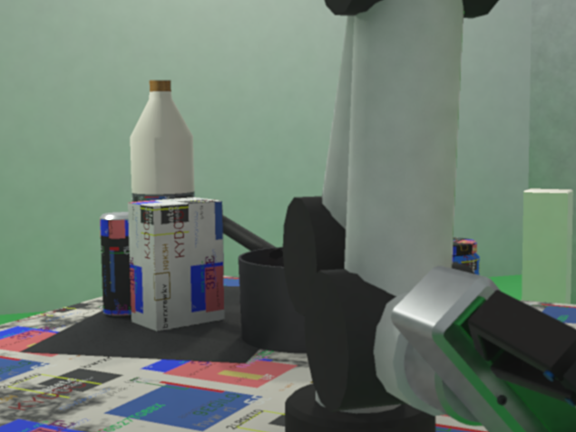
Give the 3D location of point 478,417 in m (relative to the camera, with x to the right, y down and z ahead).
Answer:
(0.100, 0.106, 0.460)

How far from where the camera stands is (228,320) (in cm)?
111.9

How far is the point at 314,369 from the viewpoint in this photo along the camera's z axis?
590mm

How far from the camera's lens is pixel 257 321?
97.5 centimetres

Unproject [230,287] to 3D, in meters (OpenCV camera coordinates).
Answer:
(-0.087, 0.110, 1.339)

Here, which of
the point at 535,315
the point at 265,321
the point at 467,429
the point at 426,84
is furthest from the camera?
the point at 265,321

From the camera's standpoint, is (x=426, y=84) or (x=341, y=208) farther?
(x=341, y=208)

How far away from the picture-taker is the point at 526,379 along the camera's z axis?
0.375m

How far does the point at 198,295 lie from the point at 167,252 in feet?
0.239

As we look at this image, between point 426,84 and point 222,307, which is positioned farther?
point 222,307

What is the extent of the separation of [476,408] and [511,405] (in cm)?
3.2

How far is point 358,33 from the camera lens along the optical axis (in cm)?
55.2

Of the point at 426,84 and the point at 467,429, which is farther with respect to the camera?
the point at 467,429

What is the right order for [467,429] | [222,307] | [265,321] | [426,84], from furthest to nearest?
[222,307], [265,321], [467,429], [426,84]

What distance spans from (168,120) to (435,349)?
0.843 m

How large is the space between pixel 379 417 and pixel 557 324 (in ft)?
1.031

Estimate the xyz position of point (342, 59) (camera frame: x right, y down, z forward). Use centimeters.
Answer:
(3.7, -10.7, 59.5)

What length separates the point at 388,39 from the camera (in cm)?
53.4

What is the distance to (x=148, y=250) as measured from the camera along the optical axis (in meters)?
1.064

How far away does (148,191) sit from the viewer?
120.0cm

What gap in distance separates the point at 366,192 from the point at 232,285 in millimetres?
829

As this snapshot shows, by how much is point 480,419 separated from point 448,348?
7.7 centimetres

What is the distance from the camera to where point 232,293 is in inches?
50.77
